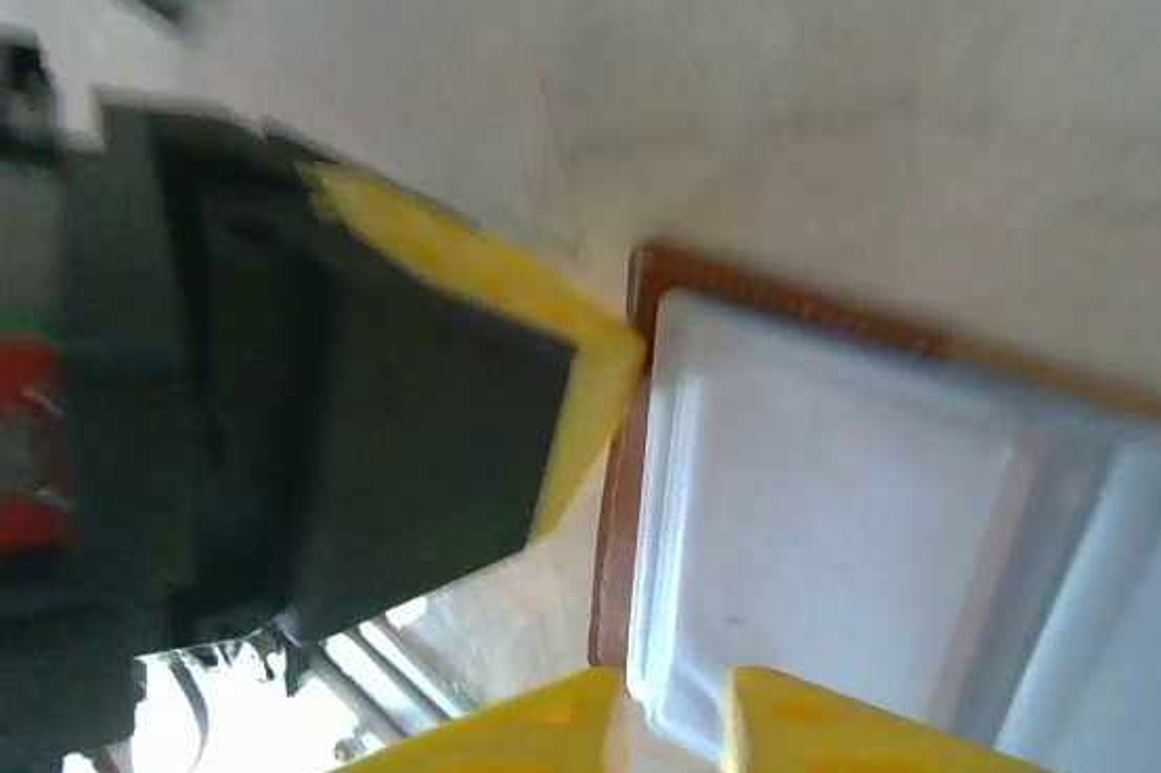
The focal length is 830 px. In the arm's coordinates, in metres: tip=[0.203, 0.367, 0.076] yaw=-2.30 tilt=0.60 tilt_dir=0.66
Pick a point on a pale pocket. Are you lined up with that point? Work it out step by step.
Pale pocket: pixel (841, 501)
Where the gripper would land, going straight down: (854, 517)
Offset right in the picture ≈ -0.003 m
Offset up in the picture ≈ 0.002 m
Picture right, in the arm's axes = (cos(yaw), sin(yaw)) = (cos(-2.30), sin(-2.30)) = (-0.666, -0.746)
Picture up, in the arm's axes = (-sin(yaw), cos(yaw)) = (0.746, -0.666)
Move = offset right * picture right + offset up * picture up = -0.003 * (-0.666, -0.746) + 0.002 * (0.746, -0.666) = (0.003, 0.001) m
New position = tip + move = (0.203, 0.367) + (0.003, 0.001) = (0.206, 0.368) m
Length of the move = sqrt(0.003^2 + 0.001^2) = 0.003 m
Lined up (within 0.02 m)? 0.003 < 0.02, so yes
